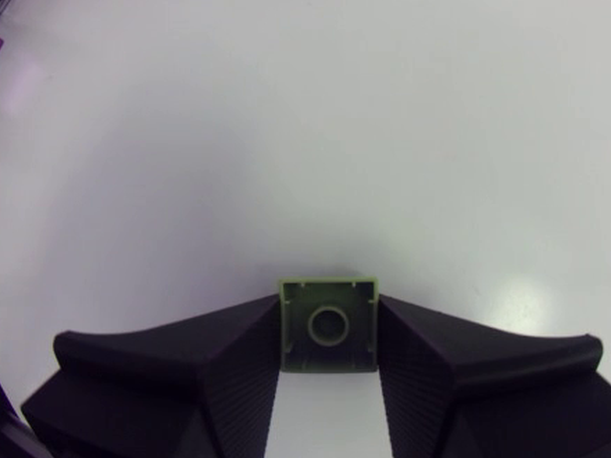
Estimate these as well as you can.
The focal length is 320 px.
Relative to the camera, is the spot at (578, 203) farther off than the spot at (304, 45)?
Answer: nope
What is the Euclidean distance between the green duplo brick seen at (328, 336) and the spot at (235, 258)? I need it in inches.
Answer: They're about 2.2 inches apart.
From this vantage point, how far off is the green duplo brick seen at (328, 336)? I need it in inches.
Answer: About 3.9 inches from the camera.
